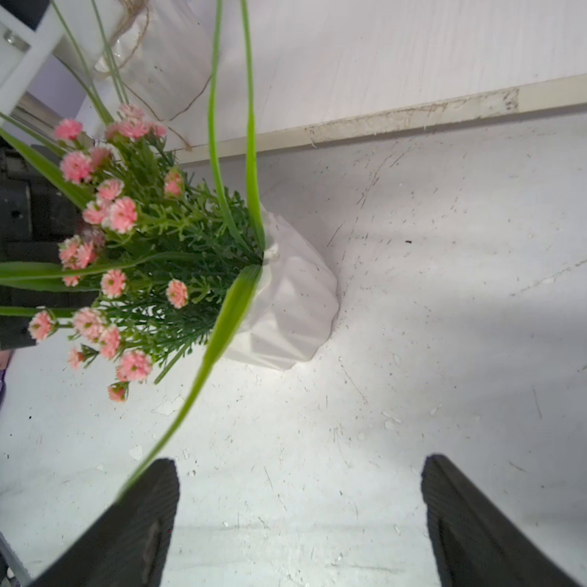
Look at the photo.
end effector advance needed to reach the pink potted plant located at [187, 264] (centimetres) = 5.5
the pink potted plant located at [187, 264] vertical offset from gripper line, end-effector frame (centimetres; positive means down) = -3.8
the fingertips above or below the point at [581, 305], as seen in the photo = below
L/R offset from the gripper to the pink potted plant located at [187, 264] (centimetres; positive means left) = +4.3
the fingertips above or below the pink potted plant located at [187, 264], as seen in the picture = below
